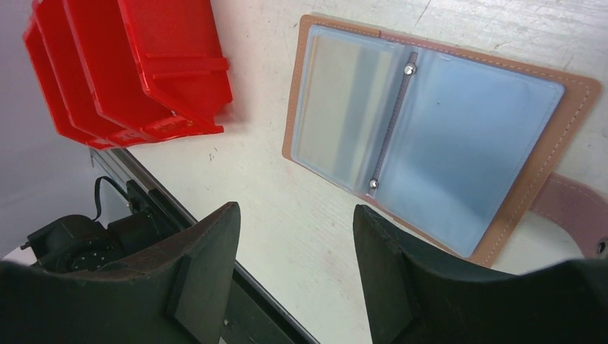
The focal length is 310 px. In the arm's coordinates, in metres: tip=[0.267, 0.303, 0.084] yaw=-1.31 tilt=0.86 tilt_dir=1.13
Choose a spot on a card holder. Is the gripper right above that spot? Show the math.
Card holder: pixel (419, 120)
Going straight down, the gripper lands at: (370, 171)
Error right in the picture ≈ 0.026 m
Error up in the picture ≈ 0.036 m
Picture right, in the arm's axes = (cos(yaw), sin(yaw)) = (cos(-1.31), sin(-1.31)) = (0.258, -0.966)
Picture up, in the arm's axes = (-sin(yaw), cos(yaw)) = (0.966, 0.258)
Move = error right × picture right + error up × picture up = 0.026 × (0.258, -0.966) + 0.036 × (0.966, 0.258) = (0.041, -0.016) m
New position = tip + move = (0.267, 0.303) + (0.041, -0.016) = (0.308, 0.287) m
Length of the move = √(0.041² + (-0.016)²) = 0.044 m
Lined up (within 0.02 m)? 0.044 ≥ 0.02, so no
